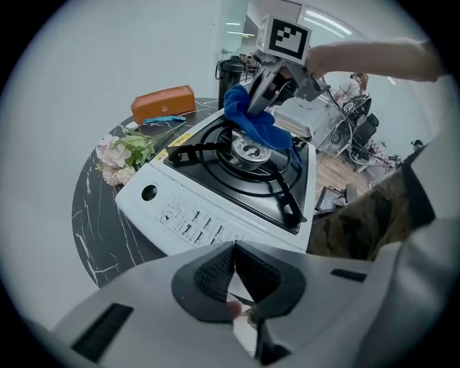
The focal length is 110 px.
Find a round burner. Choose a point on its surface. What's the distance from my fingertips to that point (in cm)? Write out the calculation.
Where the fingertips would meet: at (239, 236), depth ≈ 11.0 cm
Round burner: at (248, 150), depth ≈ 18.9 cm
Ahead = object depth - fingertip depth = 18.9 - 11.0 = 7.9 cm
Right of the fingertips ≈ 2.1 cm
Down from the fingertips ≈ -11.7 cm
Distance = √(ahead² + right² + down²) = √(7.9² + 2.1² + (-11.7)²) = 14.3 cm
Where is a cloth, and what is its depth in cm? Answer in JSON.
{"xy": [255, 124], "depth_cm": 19.4}
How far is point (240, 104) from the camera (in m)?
0.183
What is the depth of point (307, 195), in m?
0.151
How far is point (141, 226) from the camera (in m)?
0.101
